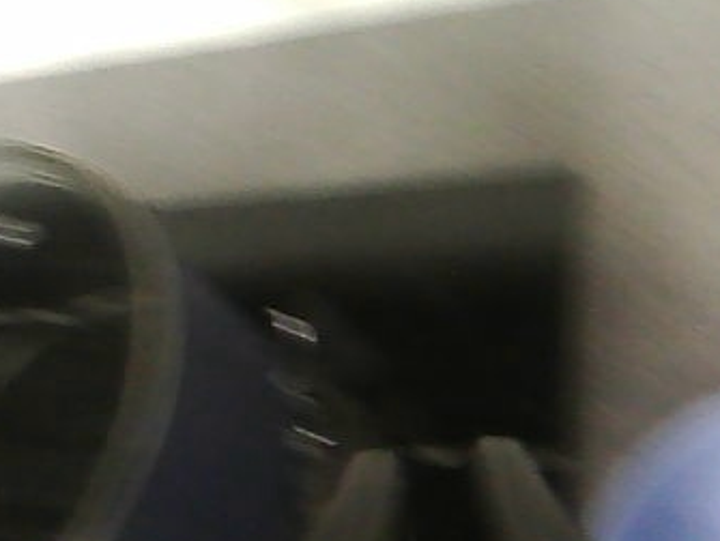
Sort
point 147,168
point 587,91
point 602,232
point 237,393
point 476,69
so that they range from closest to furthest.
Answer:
1. point 237,393
2. point 602,232
3. point 587,91
4. point 476,69
5. point 147,168

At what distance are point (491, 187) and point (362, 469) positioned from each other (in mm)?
348

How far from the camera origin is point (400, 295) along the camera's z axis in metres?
0.437

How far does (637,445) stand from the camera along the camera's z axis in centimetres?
36.8

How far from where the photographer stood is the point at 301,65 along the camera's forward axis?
53.8 cm

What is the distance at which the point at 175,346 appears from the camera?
0.297 metres

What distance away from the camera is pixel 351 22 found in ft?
1.770

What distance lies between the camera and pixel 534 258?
41.9cm

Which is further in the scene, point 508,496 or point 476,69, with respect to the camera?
point 476,69

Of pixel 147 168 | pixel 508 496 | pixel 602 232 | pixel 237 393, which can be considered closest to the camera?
pixel 508 496

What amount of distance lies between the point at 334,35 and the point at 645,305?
9.17 inches

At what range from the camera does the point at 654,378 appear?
14.85 inches

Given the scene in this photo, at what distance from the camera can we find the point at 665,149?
1.396ft

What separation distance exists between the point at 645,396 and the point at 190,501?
0.560ft

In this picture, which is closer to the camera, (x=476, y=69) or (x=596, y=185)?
(x=596, y=185)

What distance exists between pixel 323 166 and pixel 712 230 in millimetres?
186

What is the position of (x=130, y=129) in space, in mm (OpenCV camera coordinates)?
(-121, -75, 568)

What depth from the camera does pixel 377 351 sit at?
0.426m

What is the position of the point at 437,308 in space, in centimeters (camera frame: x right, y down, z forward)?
(3.1, 1.5, 42.6)

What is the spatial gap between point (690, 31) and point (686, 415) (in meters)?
0.177

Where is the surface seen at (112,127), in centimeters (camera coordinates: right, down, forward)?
(-13.2, -7.7, 57.5)

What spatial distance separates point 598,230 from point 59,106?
13.01 inches

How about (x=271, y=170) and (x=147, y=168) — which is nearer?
(x=271, y=170)
